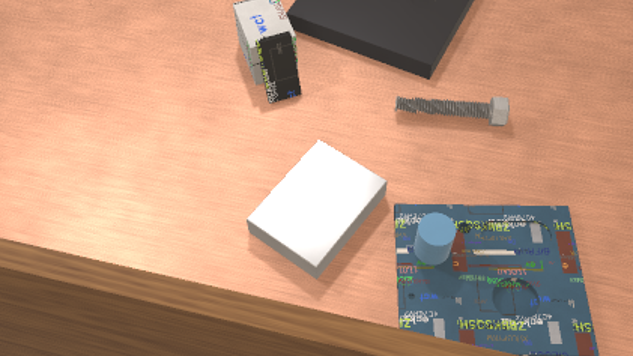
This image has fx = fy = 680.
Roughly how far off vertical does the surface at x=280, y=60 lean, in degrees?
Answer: 23
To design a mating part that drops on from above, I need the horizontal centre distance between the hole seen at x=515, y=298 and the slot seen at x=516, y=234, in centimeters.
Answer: 7.1
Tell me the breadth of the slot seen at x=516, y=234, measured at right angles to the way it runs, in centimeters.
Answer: 3.2
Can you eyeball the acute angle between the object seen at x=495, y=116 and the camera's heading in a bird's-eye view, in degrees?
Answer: 81
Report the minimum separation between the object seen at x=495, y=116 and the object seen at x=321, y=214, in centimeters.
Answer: 9.4
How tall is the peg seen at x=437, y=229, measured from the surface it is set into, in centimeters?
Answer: 4.3
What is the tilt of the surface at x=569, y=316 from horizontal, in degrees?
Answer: 0
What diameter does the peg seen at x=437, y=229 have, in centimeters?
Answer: 3.6
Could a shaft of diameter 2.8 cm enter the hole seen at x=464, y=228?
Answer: no
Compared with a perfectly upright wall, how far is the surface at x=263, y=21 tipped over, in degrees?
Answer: 90
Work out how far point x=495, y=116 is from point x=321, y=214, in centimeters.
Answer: 23.5
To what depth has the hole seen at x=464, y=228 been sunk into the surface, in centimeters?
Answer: 1.0
